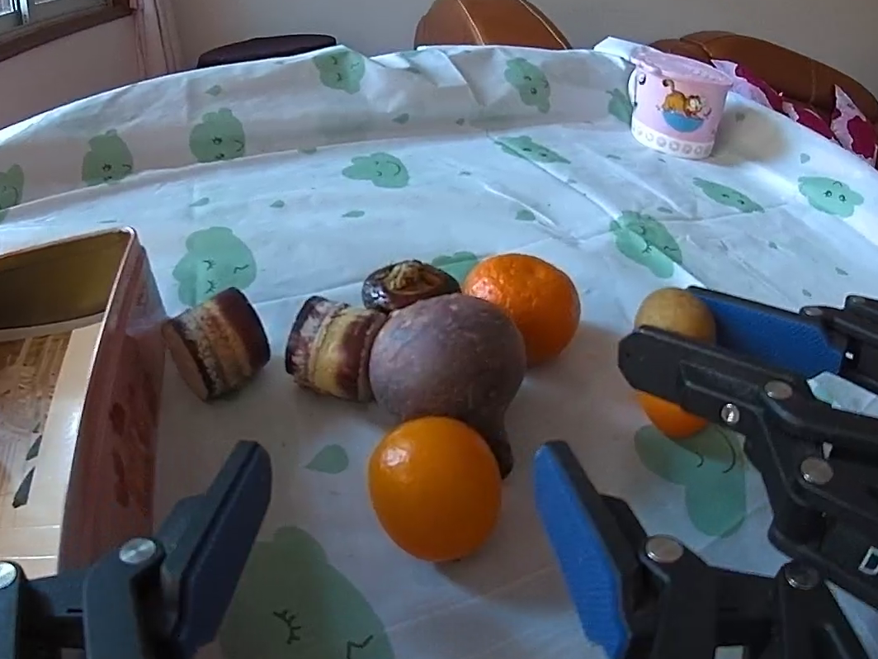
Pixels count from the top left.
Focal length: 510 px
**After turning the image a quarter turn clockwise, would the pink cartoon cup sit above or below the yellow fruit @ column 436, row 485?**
below

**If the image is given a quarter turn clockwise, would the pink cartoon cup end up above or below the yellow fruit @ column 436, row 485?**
below

